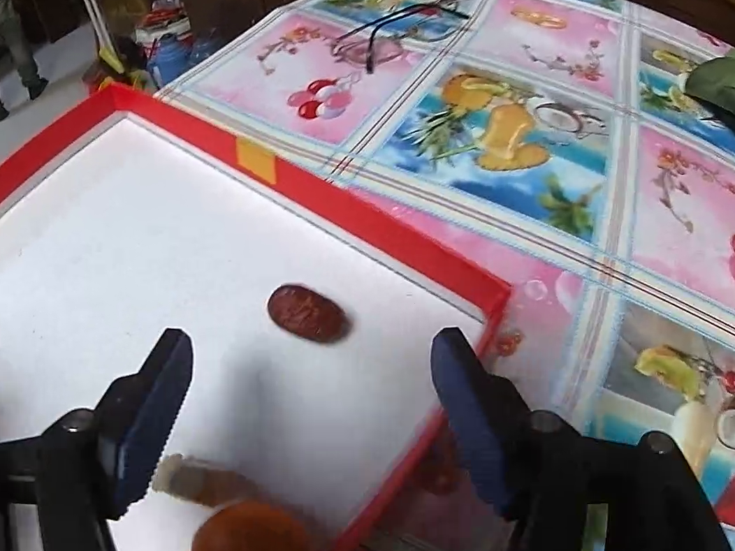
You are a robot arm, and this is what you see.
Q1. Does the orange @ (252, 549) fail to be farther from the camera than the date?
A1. yes

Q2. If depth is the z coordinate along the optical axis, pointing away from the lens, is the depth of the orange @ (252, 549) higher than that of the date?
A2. no

